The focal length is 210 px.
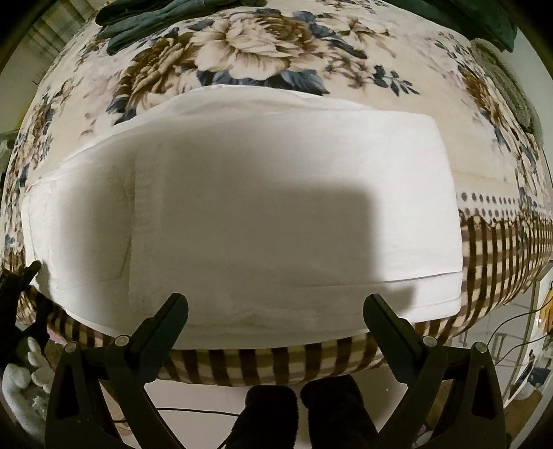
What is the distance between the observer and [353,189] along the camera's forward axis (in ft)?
0.485

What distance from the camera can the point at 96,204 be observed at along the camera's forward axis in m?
0.152

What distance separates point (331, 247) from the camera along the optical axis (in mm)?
146

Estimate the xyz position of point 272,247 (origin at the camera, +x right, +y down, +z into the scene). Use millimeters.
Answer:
(-1, 12, 146)

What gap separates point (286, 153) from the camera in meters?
0.151

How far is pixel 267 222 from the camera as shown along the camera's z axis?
0.148 metres

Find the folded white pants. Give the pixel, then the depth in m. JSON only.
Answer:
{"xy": [263, 214], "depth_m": 0.149}

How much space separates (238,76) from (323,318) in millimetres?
245

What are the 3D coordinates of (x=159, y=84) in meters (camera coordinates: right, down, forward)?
(-0.138, -0.174, 0.184)

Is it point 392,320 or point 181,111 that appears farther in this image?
point 181,111

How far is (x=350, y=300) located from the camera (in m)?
0.141

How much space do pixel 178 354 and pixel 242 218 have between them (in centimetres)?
12.5

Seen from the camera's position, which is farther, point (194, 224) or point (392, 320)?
point (194, 224)

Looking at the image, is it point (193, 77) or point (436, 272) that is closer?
point (436, 272)

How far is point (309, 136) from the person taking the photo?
15.1 cm

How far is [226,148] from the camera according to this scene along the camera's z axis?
0.154m

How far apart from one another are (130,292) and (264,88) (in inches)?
8.52

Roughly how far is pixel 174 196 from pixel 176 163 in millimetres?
28
